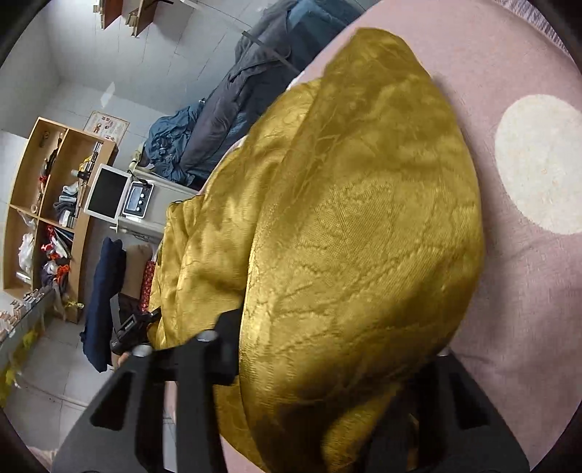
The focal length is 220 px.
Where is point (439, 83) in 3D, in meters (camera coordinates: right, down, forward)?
(0.088, -0.091, 0.086)

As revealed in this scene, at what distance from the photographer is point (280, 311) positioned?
6.6cm

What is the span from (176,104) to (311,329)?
2539mm

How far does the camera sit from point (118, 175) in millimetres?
1153

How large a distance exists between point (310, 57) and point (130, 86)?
2255 millimetres

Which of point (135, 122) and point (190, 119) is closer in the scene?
point (190, 119)

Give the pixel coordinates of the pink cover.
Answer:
(527, 291)

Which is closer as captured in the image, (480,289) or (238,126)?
(480,289)

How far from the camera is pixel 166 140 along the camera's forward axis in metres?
1.45

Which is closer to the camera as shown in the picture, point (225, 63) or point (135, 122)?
point (225, 63)

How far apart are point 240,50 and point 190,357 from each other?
2.868ft

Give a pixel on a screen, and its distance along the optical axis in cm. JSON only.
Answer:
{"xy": [109, 193], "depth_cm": 111.7}

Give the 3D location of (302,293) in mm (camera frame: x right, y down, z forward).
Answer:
(4, 16, 64)

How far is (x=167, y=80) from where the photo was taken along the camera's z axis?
55.67 inches

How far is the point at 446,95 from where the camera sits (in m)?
0.08

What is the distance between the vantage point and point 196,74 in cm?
134.1

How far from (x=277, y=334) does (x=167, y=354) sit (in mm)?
50

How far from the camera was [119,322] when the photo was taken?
0.954 feet

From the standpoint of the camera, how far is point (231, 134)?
3.164 ft

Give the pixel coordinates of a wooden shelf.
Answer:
(47,203)
